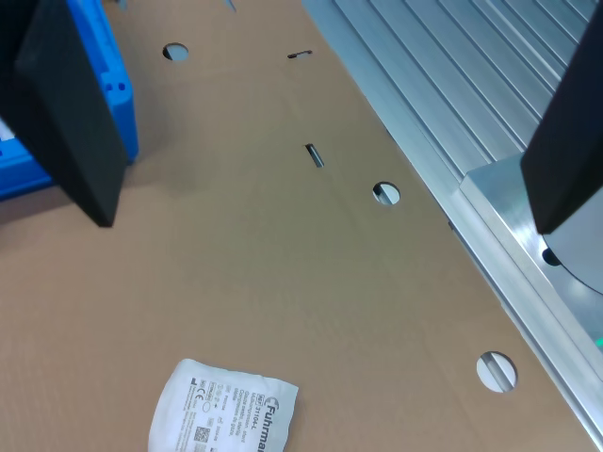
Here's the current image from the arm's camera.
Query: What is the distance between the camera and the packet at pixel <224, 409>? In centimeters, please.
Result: 36.9 centimeters.
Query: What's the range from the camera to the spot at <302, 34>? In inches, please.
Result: 24.0 inches.
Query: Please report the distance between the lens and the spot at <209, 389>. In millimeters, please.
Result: 374 millimeters.
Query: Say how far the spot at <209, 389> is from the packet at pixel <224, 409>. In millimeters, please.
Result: 16 millimeters.
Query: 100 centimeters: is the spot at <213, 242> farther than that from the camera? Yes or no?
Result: No.
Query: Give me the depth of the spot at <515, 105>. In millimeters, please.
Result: 600 millimeters.
